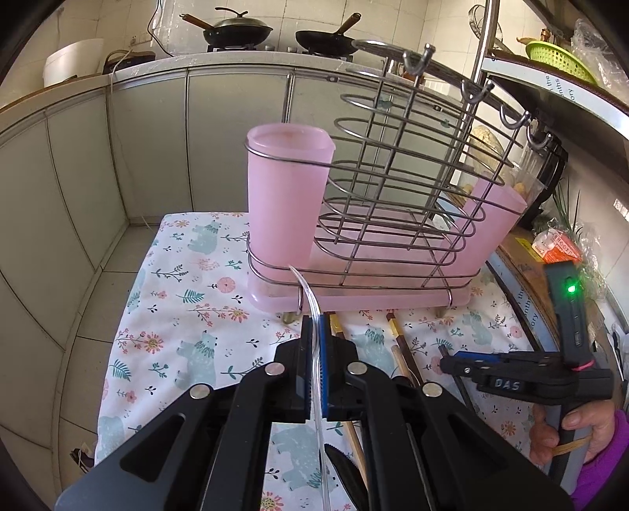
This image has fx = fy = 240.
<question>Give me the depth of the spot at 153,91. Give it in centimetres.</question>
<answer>58.5 cm</answer>
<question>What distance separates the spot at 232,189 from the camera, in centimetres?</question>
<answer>96.4 cm</answer>
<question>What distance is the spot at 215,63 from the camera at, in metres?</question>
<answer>0.582 m</answer>
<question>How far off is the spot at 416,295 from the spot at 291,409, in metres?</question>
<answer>0.212 m</answer>
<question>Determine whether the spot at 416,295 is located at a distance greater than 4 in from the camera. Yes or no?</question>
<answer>yes</answer>
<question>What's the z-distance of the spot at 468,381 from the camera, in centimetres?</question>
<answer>20.1 cm</answer>
